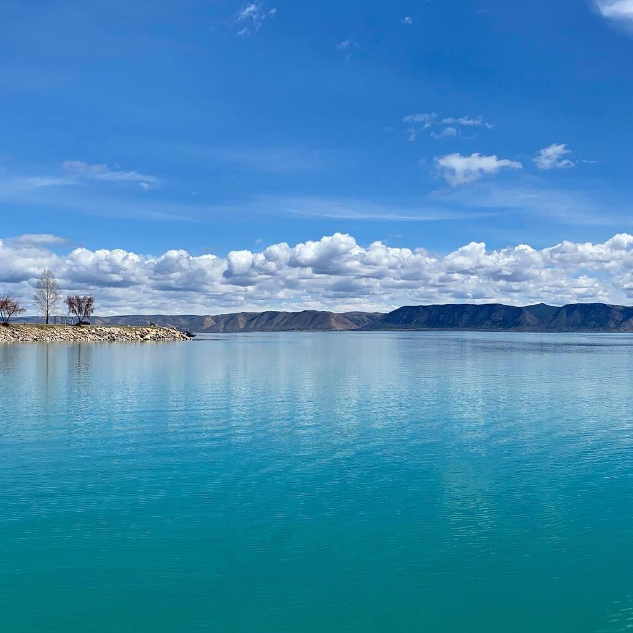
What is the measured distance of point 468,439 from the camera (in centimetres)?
3614

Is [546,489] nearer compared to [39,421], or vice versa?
[546,489]

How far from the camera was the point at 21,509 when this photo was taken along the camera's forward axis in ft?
73.5

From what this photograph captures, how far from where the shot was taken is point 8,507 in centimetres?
2256

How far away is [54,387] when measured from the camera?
57.7 metres

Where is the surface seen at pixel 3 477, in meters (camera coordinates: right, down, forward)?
(-13.05, 6.75, 26.28)

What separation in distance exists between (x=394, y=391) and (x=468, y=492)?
32.1 m

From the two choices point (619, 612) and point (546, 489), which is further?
point (546, 489)

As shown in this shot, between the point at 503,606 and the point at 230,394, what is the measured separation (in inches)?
1582

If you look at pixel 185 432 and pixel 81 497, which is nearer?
pixel 81 497

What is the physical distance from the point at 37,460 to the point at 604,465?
26628 mm

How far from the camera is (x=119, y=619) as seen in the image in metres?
15.0

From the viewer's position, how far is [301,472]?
1118 inches

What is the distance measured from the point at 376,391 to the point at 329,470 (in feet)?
96.8

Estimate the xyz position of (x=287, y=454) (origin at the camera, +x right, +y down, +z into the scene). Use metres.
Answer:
(-1.46, 6.90, 31.78)

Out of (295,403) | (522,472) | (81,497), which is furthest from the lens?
(295,403)

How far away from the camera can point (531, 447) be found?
34286 mm

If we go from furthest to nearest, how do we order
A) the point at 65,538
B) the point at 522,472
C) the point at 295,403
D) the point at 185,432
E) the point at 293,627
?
the point at 295,403 > the point at 185,432 > the point at 522,472 > the point at 65,538 > the point at 293,627

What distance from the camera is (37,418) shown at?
40735 millimetres

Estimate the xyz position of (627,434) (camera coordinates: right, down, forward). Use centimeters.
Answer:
(1828, 706, 3851)

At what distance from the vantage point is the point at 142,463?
2936cm

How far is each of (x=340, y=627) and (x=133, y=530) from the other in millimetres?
8785

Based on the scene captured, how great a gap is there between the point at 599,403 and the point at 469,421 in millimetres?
15403
